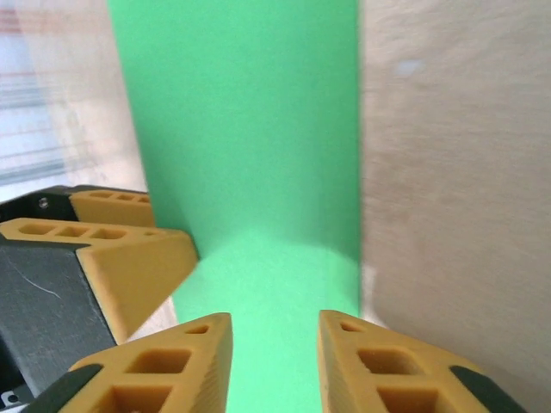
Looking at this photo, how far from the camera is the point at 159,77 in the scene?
124mm

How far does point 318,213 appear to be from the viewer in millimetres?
100

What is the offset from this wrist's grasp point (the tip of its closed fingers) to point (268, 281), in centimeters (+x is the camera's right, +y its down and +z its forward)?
(-0.3, -0.6, 3.0)

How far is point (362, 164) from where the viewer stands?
3.27 inches

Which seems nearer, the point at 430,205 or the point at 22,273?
the point at 430,205

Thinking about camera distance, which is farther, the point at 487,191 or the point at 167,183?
the point at 167,183

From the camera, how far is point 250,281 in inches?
5.13

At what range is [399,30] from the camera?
66 mm

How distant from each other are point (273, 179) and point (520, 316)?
70 millimetres

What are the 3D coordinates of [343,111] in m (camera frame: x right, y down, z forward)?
(0.017, -0.023, 0.082)

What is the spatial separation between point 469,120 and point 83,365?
86 millimetres

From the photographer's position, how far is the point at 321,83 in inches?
3.35

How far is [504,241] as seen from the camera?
0.206 feet

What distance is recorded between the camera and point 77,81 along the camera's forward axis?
11.53 inches

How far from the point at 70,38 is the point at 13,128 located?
346 mm

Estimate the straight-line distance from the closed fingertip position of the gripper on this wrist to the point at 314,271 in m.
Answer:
0.02

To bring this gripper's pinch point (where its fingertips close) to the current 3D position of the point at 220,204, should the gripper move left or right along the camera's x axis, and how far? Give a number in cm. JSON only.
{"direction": "left", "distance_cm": 2.0}

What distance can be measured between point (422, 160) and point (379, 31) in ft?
0.09

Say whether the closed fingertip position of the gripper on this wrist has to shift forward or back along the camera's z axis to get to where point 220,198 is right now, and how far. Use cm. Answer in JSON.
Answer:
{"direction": "forward", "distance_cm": 3.1}

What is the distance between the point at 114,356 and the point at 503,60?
3.49 inches

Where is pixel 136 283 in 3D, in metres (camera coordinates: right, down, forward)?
(-0.047, 0.027, 0.115)

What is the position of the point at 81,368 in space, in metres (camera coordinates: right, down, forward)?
(-0.036, 0.031, 0.063)

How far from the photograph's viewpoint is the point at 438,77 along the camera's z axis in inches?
2.49

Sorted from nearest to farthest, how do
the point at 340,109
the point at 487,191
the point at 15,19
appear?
1. the point at 487,191
2. the point at 340,109
3. the point at 15,19

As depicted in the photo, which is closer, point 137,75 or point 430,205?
point 430,205

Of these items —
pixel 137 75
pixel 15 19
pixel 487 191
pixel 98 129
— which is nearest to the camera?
pixel 487 191

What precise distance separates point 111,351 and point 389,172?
0.234ft
